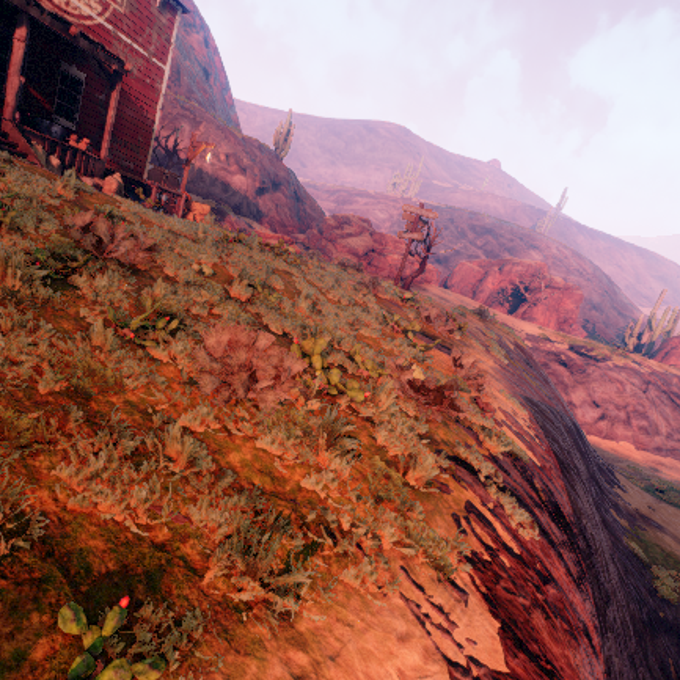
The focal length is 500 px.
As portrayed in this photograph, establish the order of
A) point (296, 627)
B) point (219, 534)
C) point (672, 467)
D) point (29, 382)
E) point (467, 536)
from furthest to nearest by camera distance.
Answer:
point (672, 467) > point (467, 536) > point (29, 382) > point (219, 534) > point (296, 627)

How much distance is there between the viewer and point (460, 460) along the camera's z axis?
21.9ft

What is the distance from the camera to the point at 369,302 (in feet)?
43.5

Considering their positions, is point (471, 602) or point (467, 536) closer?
point (471, 602)

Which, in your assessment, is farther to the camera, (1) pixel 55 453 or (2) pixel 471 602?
(2) pixel 471 602

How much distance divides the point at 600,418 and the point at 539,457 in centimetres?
2575

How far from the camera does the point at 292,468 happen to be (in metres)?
4.67

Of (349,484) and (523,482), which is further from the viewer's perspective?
(523,482)

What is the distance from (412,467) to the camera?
537cm

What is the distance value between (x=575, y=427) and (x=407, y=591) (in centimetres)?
1689

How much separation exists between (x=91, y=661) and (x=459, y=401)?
6147mm

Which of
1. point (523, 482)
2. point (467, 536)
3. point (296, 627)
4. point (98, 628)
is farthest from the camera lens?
point (523, 482)

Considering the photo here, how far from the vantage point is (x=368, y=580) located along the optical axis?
12.9 ft

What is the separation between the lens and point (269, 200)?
3848 cm

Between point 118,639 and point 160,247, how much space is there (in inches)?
298

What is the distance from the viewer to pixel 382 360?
8898 millimetres

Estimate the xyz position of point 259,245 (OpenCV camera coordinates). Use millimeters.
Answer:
(-2110, -2389, 13049)

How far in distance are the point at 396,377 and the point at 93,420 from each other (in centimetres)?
466

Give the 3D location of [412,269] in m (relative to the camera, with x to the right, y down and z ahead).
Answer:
(4.63, -4.56, 34.57)

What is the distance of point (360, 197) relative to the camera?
74630 millimetres

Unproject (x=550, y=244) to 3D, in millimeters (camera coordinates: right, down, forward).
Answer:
(27174, -12209, 70344)

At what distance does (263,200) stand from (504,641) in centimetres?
3657

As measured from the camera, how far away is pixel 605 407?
107 feet
